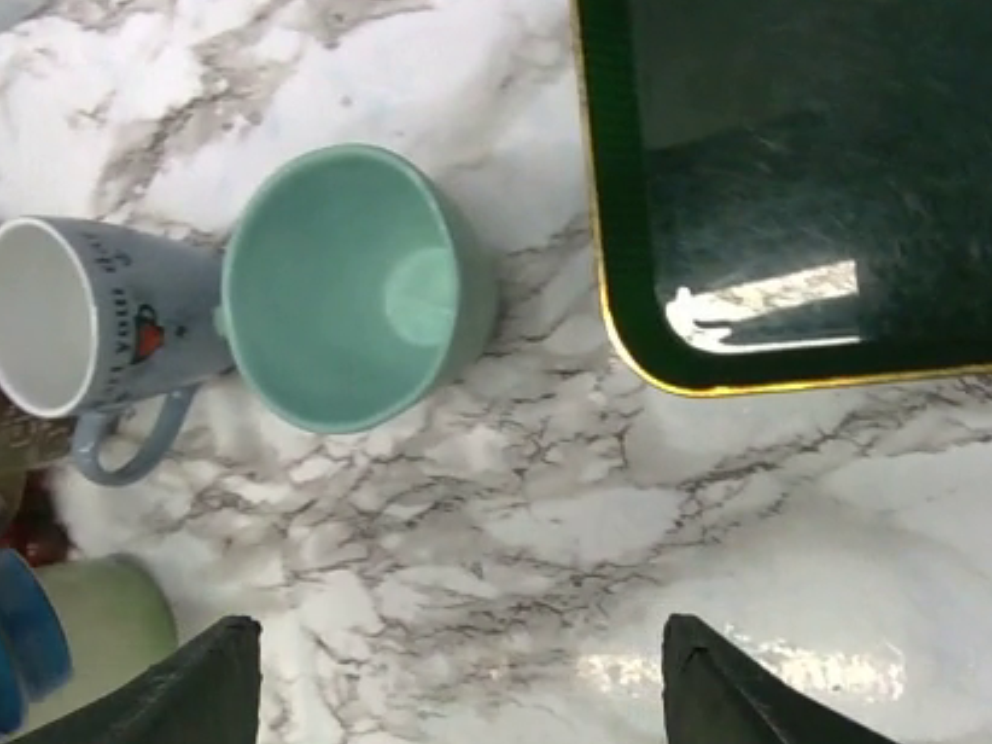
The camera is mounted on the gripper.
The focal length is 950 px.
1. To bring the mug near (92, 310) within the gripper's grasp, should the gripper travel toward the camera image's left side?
Yes.
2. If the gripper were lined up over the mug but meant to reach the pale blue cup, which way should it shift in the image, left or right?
Right.
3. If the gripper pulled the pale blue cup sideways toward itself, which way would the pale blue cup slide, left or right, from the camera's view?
Right.
